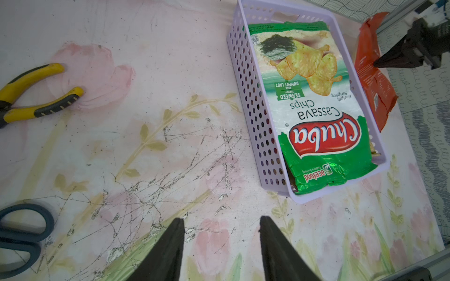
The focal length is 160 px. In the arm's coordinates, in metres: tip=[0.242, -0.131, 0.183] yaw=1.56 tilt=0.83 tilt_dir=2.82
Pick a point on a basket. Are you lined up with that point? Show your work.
Basket: pixel (253, 11)
Where the gripper would land if lowered vertically: (188, 205)
Error right in the picture: about 0.097 m
Error up in the picture: about 0.337 m
Picture right, in the arm's axes = (cos(yaw), sin(yaw)) = (cos(1.56), sin(1.56)) = (0.011, 1.000)
Picture up, in the arm's axes = (-sin(yaw), cos(yaw)) = (-1.000, 0.011)
Move = error right * picture right + error up * picture up = 0.097 * (0.011, 1.000) + 0.337 * (-1.000, 0.011) = (-0.336, 0.101) m
New position = tip + move = (0.242, -0.131) + (-0.336, 0.101) = (-0.094, -0.030) m
Length of the move = sqrt((-0.336)^2 + 0.101^2) = 0.351 m
Lined up (within 0.02 m)? 0.351 >= 0.02, so no
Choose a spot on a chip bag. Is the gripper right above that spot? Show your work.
Chip bag: pixel (317, 116)
Where the gripper would land if lowered vertically: (188, 205)
Error right in the picture: about 0.195 m
Error up in the picture: about 0.130 m
Picture right, in the arm's axes = (cos(yaw), sin(yaw)) = (cos(1.56), sin(1.56)) = (0.011, 1.000)
Picture up, in the arm's axes = (-sin(yaw), cos(yaw)) = (-1.000, 0.011)
Move = error right * picture right + error up * picture up = 0.195 * (0.011, 1.000) + 0.130 * (-1.000, 0.011) = (-0.128, 0.196) m
New position = tip + move = (0.242, -0.131) + (-0.128, 0.196) = (0.114, 0.065) m
Length of the move = sqrt((-0.128)^2 + 0.196^2) = 0.234 m
Lined up (within 0.02 m)? 0.234 >= 0.02, so no
